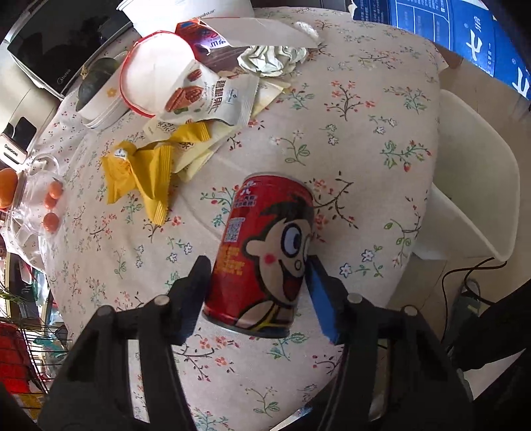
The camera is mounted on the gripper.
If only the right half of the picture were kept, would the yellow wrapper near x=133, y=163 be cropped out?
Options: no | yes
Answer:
yes
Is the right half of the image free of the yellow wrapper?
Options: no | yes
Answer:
yes
